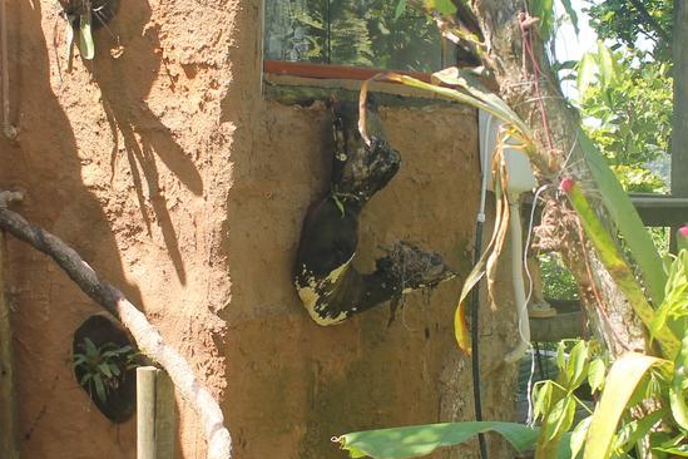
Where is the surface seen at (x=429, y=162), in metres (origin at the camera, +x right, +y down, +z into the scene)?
(0.36, -0.29, 5.75)

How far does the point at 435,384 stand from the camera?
5.84m

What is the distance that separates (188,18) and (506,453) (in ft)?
8.88

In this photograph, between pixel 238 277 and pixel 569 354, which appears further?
pixel 238 277

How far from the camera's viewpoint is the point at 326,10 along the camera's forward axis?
5.95 metres

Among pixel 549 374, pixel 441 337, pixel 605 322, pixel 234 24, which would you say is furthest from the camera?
pixel 549 374

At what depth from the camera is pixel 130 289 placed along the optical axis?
16.4 feet

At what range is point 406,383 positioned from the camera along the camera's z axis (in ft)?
18.6

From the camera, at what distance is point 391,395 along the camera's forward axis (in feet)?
18.4

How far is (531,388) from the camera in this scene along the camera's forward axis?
3.55 metres

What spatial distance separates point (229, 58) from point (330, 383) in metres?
1.37

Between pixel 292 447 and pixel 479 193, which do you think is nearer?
pixel 292 447

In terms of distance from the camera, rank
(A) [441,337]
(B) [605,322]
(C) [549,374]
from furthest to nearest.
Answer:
(C) [549,374], (A) [441,337], (B) [605,322]

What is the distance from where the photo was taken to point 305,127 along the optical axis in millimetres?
5076

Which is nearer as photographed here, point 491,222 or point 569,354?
point 569,354

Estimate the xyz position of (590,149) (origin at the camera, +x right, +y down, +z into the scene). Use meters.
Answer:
(0.60, -0.19, 3.32)

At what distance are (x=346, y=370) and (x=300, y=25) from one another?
1495mm

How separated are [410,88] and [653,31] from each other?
508 centimetres

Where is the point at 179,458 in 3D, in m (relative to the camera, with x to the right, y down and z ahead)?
(-0.60, 0.84, 4.96)

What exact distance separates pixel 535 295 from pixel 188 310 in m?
2.31

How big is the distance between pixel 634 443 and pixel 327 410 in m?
2.33

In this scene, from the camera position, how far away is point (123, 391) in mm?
4942

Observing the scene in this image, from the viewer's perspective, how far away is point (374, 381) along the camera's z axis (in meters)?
5.52
